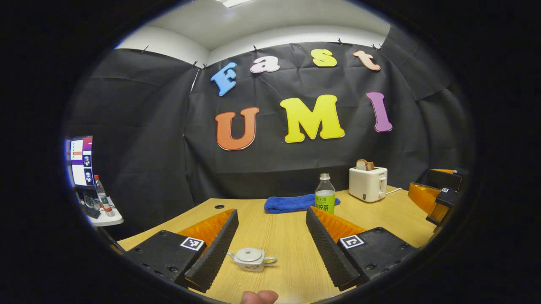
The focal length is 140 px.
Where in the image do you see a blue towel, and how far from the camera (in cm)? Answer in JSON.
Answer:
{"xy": [291, 203], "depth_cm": 58.4}

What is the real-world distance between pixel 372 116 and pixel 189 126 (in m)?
1.259

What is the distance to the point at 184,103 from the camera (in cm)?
87.7

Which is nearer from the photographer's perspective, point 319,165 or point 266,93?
point 319,165

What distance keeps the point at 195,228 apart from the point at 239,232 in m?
0.381

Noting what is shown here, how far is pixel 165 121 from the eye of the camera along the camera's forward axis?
0.724 metres

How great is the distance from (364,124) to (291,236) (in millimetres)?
750

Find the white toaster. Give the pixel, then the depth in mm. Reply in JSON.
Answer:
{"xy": [367, 184], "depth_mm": 442}

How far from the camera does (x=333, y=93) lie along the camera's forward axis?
706 millimetres

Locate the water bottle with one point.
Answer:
(325,193)

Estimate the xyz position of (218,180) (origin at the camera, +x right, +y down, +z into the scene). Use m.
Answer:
(-0.342, 0.185, 0.825)

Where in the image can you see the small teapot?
[251, 258]

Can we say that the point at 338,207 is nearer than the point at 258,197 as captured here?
Yes

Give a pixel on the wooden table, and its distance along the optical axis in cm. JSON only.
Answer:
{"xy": [274, 236], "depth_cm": 35.6}

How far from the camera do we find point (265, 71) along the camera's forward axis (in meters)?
0.810

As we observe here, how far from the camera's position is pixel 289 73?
76.8 centimetres

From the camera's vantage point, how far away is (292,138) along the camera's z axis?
747mm

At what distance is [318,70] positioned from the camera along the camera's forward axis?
722mm

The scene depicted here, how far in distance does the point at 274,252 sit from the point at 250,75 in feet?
3.749

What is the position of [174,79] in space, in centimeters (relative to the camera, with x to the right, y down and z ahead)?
(-82.2, -73.4, 75.4)

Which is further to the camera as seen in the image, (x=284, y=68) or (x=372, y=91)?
(x=284, y=68)

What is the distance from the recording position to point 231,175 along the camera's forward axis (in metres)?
0.804
